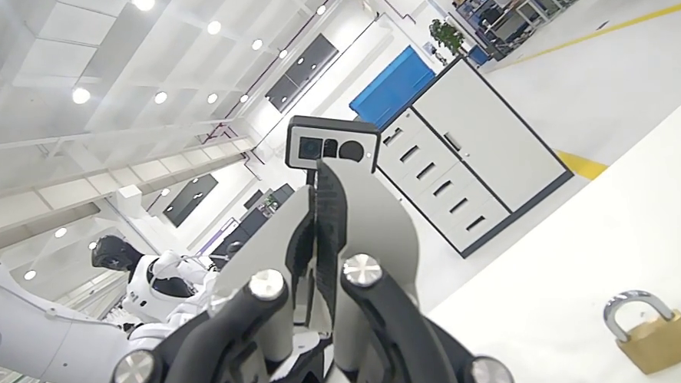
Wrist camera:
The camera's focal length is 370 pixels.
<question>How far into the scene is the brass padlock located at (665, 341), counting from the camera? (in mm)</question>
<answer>It's 229mm away.</answer>
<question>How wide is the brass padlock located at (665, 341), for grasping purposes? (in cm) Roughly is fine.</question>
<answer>I'd say 4cm.</answer>
